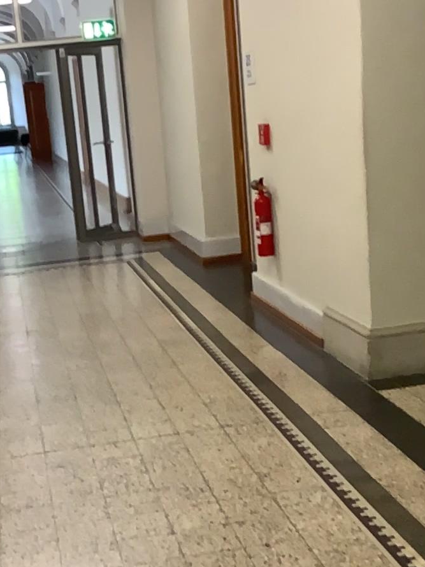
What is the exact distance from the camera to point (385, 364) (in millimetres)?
4988

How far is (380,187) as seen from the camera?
4956 mm

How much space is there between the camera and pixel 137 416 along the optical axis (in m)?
4.72

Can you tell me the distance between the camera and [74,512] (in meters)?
3.70

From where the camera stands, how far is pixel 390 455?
4.07 metres

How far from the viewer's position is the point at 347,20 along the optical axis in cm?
493

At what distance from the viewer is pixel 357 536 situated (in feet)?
11.0

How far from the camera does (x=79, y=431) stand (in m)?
4.59

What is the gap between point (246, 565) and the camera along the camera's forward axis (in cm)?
320
